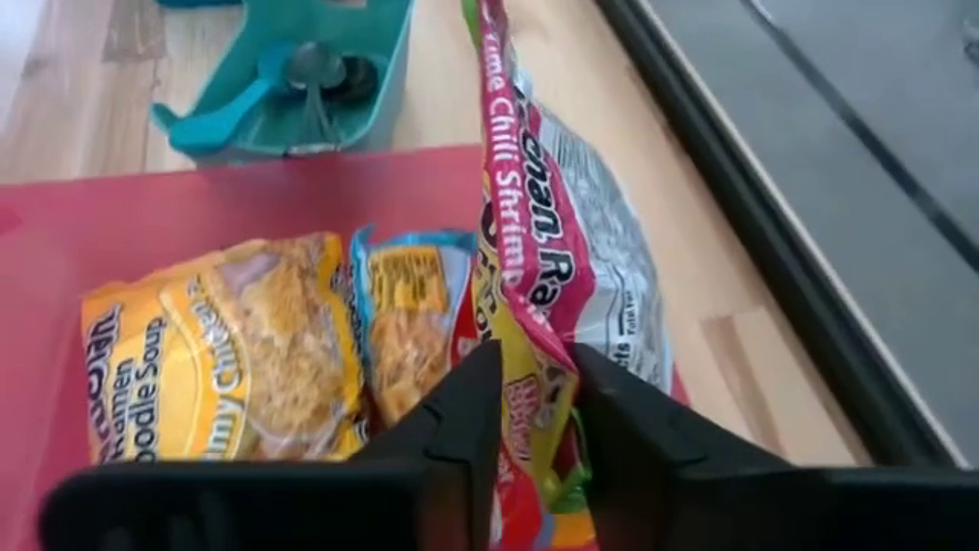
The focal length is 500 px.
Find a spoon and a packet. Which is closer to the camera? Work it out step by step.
Spoon: pixel (205, 130), depth ≈ 20.6 cm
Packet: pixel (225, 380), depth ≈ 18.0 cm
Depths: 18.0 < 20.6
Closer to the camera: packet
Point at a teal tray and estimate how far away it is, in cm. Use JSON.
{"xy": [364, 29], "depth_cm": 32.5}
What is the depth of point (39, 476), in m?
0.199
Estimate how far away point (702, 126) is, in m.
0.314
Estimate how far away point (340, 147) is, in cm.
21.4
